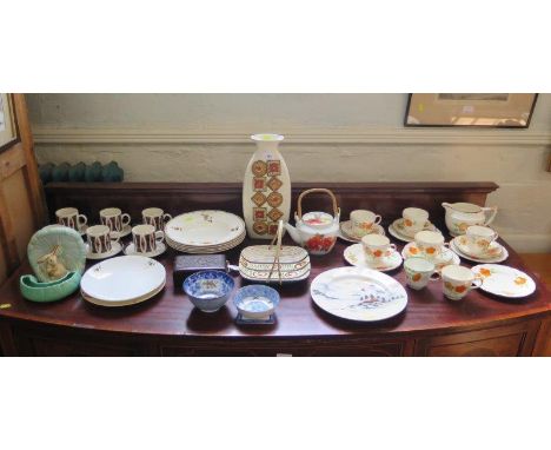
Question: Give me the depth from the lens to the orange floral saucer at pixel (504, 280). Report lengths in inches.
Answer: 85.0 inches

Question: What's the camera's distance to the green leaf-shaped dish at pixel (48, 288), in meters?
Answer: 2.024 meters

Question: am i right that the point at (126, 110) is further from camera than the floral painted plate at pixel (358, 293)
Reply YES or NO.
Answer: YES

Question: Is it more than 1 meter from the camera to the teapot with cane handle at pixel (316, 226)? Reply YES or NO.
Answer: YES

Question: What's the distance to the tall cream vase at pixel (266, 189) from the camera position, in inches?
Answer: 89.2 inches

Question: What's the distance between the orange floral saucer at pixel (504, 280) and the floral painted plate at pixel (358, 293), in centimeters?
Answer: 42.6 centimeters

